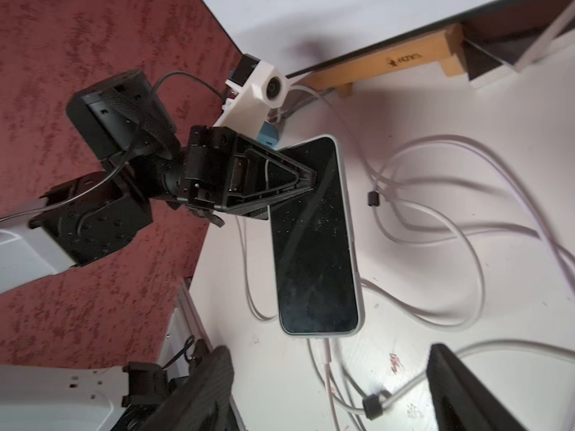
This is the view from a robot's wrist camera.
the phone horizontal side vs hand:
Left
